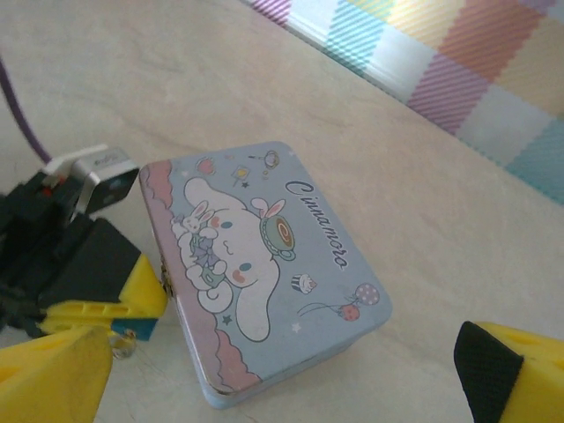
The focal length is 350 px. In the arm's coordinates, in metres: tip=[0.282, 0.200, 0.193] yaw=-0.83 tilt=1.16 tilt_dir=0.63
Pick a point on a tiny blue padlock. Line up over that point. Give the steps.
Tiny blue padlock: at (141, 328)
Where the gripper would land: below the picture
Error right in the picture: about -0.056 m
Error up in the picture: about 0.047 m
Picture right, in the arm's axes = (cos(yaw), sin(yaw)) = (cos(-0.83), sin(-0.83)) = (0.675, -0.738)
Picture up, in the arm's axes = (-sin(yaw), cos(yaw)) = (0.738, 0.675)
Move = error right * picture right + error up * picture up = -0.056 * (0.675, -0.738) + 0.047 * (0.738, 0.675) = (-0.003, 0.073) m
Target = tip + move = (0.282, 0.200) + (-0.003, 0.073) = (0.279, 0.273) m
Length of the move = sqrt((-0.003)^2 + 0.073^2) = 0.073 m
Already lined up (within 0.02 m)? 0.073 >= 0.02, so no
